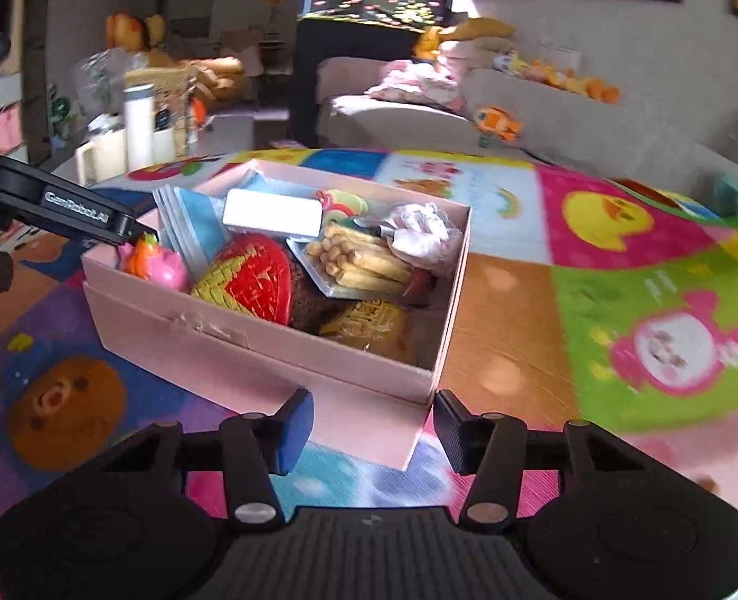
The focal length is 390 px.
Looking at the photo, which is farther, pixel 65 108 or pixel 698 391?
pixel 65 108

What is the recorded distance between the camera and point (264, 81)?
11.398ft

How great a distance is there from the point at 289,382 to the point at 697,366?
0.883ft

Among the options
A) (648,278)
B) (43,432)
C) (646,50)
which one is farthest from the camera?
(646,50)

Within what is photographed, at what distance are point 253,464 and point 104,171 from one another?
844 mm

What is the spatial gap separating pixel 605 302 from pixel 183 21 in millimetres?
5896

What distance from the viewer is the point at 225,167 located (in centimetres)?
45.6

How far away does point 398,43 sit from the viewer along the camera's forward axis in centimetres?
197.1

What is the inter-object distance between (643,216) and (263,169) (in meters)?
0.423

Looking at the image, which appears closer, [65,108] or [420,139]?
[420,139]

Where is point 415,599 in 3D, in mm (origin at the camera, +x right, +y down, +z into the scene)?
(6, 36, 37)

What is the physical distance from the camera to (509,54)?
1526mm

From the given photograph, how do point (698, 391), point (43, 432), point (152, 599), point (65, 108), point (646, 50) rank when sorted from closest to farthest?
point (152, 599) < point (43, 432) < point (698, 391) < point (646, 50) < point (65, 108)

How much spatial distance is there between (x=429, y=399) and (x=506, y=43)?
78.65 inches

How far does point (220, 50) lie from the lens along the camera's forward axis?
9.731ft

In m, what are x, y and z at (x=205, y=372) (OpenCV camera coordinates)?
(-0.072, 0.032, 0.161)

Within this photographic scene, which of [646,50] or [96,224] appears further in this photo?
[646,50]

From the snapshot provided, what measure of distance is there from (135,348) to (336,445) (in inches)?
4.62

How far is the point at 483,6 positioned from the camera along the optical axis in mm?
1774

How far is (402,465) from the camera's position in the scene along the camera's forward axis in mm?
155

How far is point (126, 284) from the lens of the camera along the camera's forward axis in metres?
0.154

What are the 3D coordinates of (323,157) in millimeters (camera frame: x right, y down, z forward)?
(-58, -182, 478)

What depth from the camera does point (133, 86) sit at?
0.604 meters
